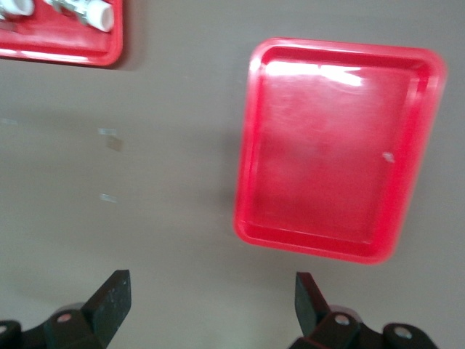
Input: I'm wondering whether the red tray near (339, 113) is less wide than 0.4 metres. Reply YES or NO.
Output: YES
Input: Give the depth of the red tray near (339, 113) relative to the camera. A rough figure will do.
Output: 44 centimetres
